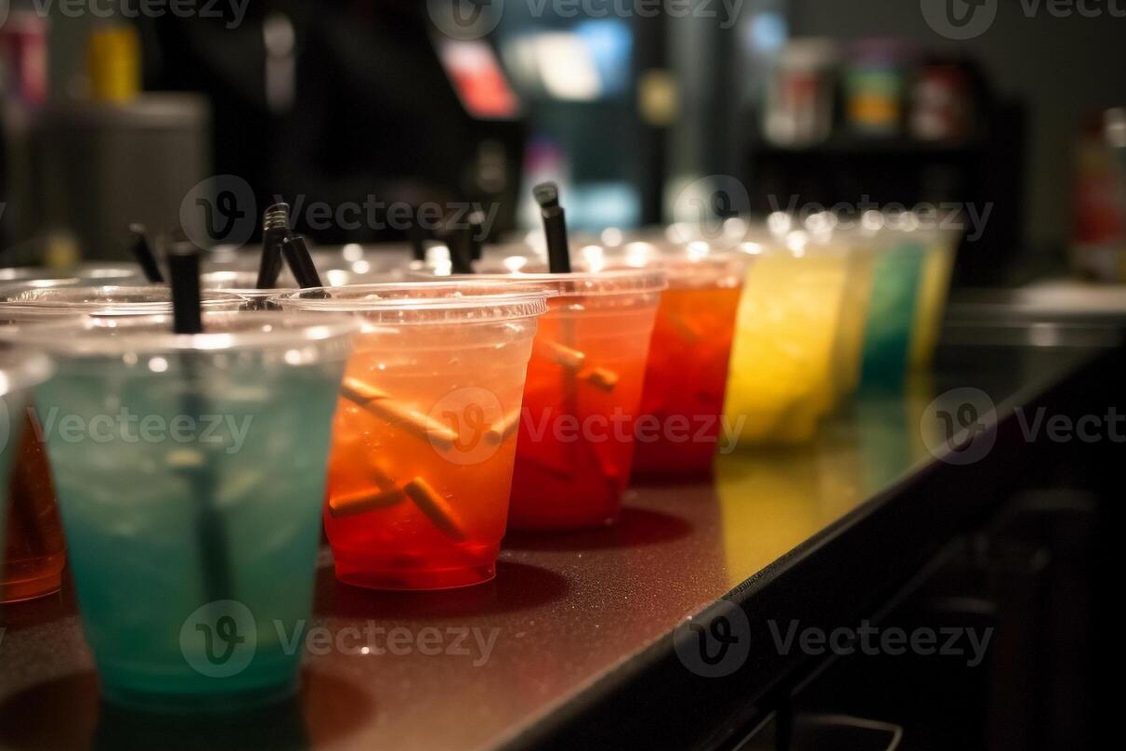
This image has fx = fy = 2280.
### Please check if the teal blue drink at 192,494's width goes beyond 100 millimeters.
no

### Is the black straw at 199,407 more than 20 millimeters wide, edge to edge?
no

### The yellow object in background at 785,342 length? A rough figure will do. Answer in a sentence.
The estimated length of the yellow object in background at 785,342 is 106 millimeters.

